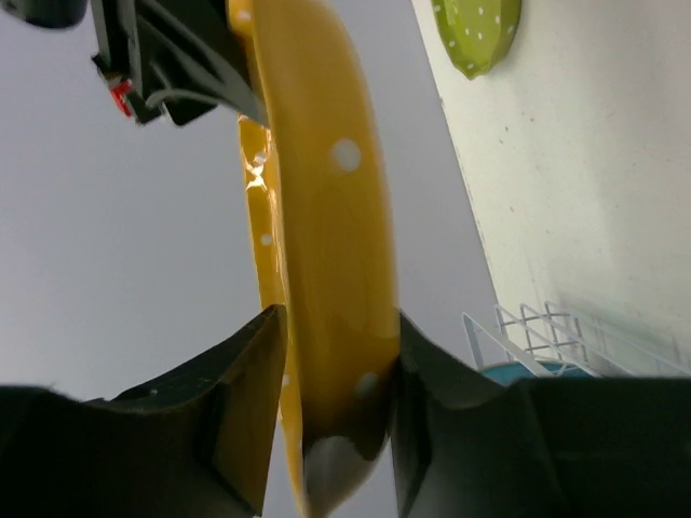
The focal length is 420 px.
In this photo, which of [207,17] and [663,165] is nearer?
[207,17]

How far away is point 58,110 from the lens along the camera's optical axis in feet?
1.996

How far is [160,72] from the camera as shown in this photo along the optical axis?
207 mm

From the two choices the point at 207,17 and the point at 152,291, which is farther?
the point at 152,291

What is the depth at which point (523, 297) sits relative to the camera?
59.5 cm

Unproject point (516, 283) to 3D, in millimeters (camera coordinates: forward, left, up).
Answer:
(606, -242, -27)

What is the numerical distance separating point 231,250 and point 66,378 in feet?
1.129

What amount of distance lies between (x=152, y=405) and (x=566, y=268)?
1.541 ft

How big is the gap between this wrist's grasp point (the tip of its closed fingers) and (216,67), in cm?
11.4

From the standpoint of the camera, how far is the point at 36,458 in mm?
37

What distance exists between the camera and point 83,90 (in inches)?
23.87

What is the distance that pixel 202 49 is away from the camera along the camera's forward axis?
0.173 meters

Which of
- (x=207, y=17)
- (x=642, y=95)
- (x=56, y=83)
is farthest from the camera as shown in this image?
(x=56, y=83)

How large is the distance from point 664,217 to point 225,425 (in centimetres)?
33.2

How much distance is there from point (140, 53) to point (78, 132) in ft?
1.714

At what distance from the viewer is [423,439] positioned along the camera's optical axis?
0.218 ft

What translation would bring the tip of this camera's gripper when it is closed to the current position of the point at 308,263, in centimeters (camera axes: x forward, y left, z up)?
(-4.9, 0.4, 1.7)

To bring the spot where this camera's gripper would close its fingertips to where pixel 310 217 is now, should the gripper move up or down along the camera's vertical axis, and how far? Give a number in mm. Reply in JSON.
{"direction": "up", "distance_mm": 28}

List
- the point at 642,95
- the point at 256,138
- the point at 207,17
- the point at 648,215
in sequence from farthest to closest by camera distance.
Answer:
the point at 648,215
the point at 642,95
the point at 256,138
the point at 207,17

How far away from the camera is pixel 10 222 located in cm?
63.1

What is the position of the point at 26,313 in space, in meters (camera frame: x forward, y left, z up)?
(0.655, 0.506, -0.077)

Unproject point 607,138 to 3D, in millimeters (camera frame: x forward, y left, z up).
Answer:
(326, -202, 98)

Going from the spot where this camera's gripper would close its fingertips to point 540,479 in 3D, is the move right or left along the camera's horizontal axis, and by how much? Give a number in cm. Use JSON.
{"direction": "right", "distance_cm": 2.2}

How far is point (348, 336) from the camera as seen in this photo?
10.4 cm

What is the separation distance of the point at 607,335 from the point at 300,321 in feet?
1.355

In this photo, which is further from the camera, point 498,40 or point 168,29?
point 498,40

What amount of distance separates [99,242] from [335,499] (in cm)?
66.2
